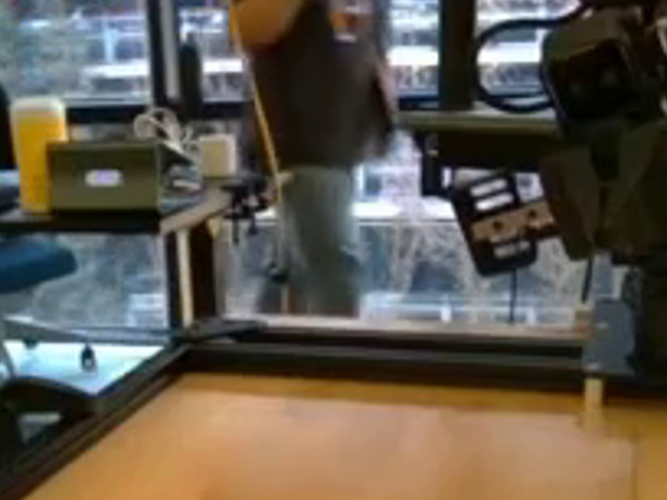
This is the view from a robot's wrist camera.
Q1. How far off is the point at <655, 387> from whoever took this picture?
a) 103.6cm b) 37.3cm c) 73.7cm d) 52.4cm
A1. c) 73.7cm

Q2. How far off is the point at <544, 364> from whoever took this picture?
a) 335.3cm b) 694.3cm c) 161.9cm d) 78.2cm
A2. d) 78.2cm

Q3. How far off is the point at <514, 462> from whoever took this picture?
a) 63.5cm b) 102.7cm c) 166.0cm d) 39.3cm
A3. a) 63.5cm

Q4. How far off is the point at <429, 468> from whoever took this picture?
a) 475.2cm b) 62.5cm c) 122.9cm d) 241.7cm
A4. b) 62.5cm

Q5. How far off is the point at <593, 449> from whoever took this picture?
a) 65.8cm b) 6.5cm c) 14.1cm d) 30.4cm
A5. a) 65.8cm

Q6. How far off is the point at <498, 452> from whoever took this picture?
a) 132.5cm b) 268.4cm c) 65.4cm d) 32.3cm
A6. c) 65.4cm

